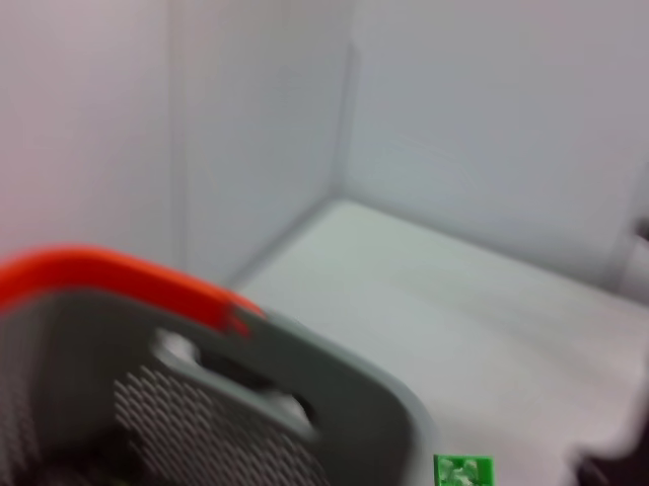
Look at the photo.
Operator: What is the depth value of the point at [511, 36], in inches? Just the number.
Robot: 27.4
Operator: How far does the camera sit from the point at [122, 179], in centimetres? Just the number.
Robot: 49.3
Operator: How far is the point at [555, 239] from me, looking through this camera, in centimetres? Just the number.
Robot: 78.4
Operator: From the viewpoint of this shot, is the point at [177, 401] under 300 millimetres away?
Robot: no
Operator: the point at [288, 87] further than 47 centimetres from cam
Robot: yes
